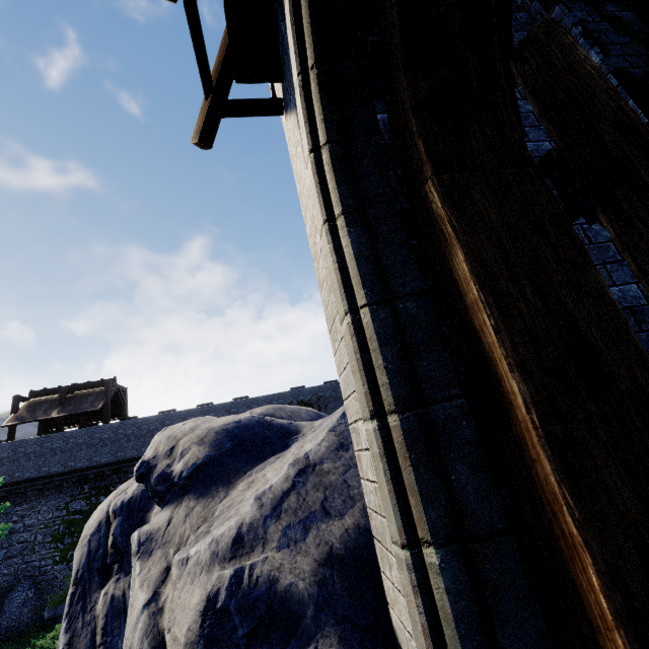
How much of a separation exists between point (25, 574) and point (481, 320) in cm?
2972

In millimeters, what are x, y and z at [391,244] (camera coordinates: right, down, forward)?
(244, -287, 1172)

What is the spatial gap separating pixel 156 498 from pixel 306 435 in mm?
1801

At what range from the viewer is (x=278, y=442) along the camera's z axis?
4.41 m

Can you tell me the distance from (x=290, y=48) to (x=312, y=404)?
23.9 m

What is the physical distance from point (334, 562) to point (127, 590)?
3279 mm

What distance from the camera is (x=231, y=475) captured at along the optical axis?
360cm

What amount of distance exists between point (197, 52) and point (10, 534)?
29141 millimetres

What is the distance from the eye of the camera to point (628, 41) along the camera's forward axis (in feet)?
10.7

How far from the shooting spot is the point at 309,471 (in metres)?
3.19

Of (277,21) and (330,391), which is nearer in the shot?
(277,21)

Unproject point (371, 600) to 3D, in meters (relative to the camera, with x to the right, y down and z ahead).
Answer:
(0.32, 1.89, 2.22)

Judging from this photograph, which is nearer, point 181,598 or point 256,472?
point 181,598

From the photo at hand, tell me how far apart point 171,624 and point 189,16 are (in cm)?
456

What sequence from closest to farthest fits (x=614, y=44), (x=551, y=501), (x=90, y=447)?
(x=551, y=501) < (x=614, y=44) < (x=90, y=447)

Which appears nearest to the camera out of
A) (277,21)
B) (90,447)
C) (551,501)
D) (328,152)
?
(551,501)

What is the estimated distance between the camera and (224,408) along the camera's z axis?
2344 centimetres

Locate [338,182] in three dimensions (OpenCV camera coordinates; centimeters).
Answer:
(5, -56, 128)

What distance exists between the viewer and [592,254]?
99.3 inches

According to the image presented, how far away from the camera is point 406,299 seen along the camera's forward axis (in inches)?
43.1

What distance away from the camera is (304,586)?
219 cm

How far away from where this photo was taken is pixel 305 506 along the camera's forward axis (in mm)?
2799
